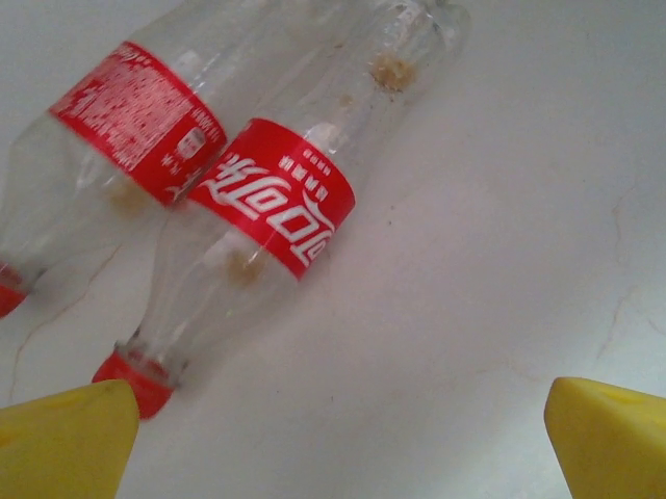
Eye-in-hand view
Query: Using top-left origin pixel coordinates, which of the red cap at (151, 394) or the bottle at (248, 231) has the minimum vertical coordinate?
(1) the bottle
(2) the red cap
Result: (1) the bottle
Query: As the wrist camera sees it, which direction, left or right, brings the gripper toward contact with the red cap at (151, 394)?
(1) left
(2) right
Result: (1) left
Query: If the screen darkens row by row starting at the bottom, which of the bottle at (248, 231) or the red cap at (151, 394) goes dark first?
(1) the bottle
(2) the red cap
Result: (2) the red cap
